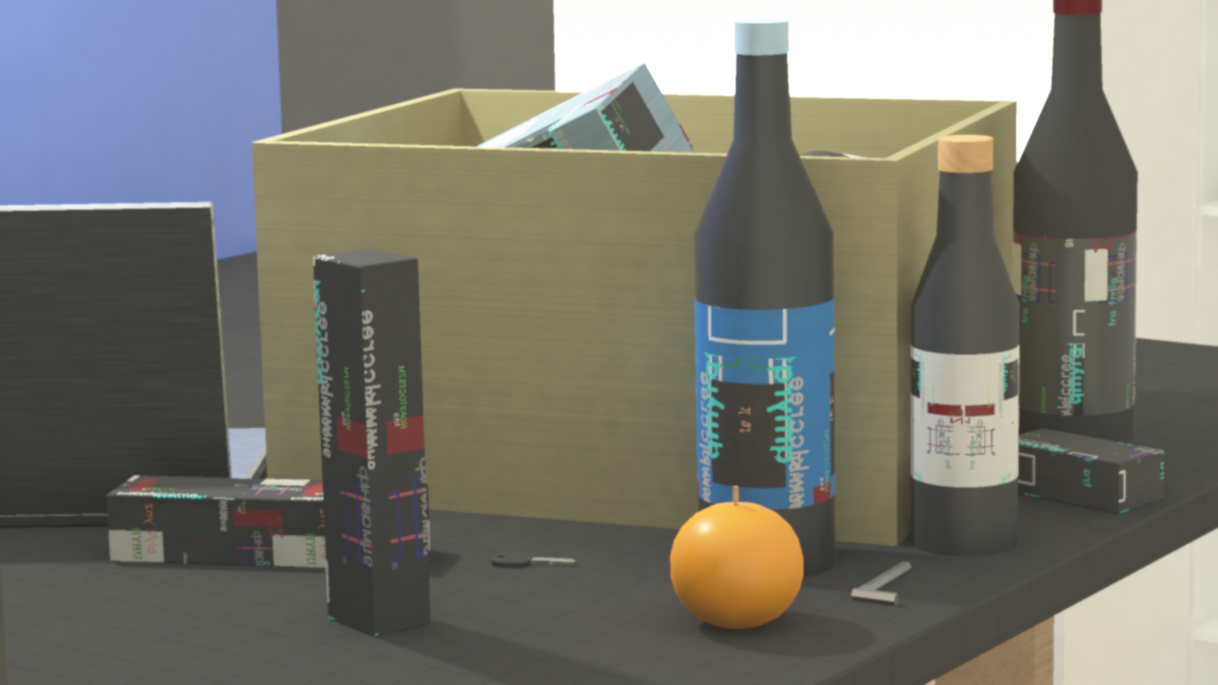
The camera's distance to the box @ column 1089, row 471 comes out to 1.7 meters.
Looking through the camera, point column 450, row 507 is about 1.7 meters away.
The bottle @ column 1076, row 246 is at a depth of 1.7 meters.
The key @ column 525, row 560 is at a depth of 1.6 meters.
Between point column 827, row 657 and point column 93, row 127, the one closer to the camera is point column 827, row 657.
From the lens, point column 914, row 348 is about 1.6 meters away.
Point column 1136, row 376 is at a depth of 2.0 meters.
